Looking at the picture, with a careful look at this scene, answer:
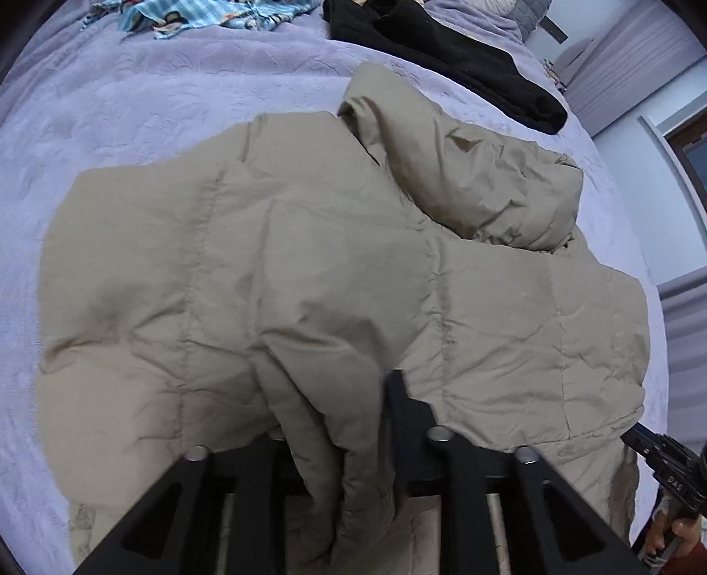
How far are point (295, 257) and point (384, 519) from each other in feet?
0.381

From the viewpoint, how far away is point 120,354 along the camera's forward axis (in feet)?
0.296

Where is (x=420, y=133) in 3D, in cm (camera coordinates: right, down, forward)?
(4.1, -9.7, 15.6)

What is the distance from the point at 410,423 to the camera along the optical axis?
85 mm

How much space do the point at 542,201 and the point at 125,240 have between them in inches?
10.84

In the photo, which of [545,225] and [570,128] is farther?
[570,128]

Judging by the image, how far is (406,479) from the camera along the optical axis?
0.063m

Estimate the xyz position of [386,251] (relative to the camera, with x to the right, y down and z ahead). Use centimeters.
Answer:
(1.5, -1.7, 13.4)

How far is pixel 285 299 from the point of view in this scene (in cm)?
10.4

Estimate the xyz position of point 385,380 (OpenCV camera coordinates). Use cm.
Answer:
(1.3, 3.7, 11.0)

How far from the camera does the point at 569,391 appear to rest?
14.3 cm

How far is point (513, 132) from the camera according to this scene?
325mm

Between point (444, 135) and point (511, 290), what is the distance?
106 mm

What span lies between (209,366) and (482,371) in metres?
0.130

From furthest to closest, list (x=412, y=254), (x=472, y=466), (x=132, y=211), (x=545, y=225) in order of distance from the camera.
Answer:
(x=545, y=225), (x=412, y=254), (x=132, y=211), (x=472, y=466)

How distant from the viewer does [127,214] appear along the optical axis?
96 millimetres

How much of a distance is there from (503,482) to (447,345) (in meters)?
0.079

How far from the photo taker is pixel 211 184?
11.2cm

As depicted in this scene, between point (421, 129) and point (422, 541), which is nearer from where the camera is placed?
point (422, 541)

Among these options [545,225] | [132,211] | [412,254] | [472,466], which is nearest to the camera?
[472,466]

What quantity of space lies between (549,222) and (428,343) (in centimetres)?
16.2

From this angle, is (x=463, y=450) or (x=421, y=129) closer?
(x=463, y=450)

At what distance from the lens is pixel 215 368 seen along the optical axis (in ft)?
0.330
